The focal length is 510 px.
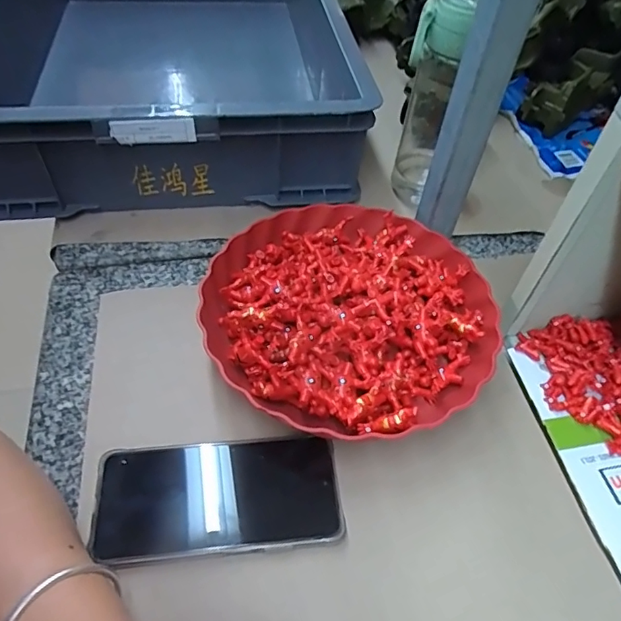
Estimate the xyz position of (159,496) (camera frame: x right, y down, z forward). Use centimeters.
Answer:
(-10.4, 12.9, 35.2)

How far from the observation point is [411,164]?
1.967ft

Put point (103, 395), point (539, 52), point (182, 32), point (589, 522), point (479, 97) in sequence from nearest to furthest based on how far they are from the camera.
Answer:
point (589, 522) → point (479, 97) → point (103, 395) → point (539, 52) → point (182, 32)

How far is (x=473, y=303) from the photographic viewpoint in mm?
454

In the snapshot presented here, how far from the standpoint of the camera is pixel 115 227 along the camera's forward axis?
0.528 metres

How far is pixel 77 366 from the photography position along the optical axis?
42.1cm

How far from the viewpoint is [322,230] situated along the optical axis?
1.656 ft

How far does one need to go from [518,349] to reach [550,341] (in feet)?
0.088

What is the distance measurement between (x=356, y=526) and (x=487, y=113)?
0.331 m

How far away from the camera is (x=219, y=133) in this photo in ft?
1.543

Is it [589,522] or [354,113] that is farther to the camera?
[354,113]

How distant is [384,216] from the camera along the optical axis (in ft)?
1.633

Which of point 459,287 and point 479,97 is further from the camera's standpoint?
point 459,287

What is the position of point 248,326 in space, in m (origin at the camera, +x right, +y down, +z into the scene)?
(-0.050, 0.013, 0.405)

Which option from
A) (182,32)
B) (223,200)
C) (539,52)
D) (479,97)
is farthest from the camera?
(182,32)

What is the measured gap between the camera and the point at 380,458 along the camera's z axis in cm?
38.1

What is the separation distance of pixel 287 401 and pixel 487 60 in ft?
0.958

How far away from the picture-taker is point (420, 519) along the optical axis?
35.9cm

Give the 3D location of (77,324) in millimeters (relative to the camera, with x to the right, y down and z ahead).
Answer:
(-206, 13, 450)

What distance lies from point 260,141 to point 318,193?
0.320ft

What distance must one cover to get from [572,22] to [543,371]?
20.65 inches

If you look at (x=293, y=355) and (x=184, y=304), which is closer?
(x=293, y=355)

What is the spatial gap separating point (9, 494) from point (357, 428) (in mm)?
219
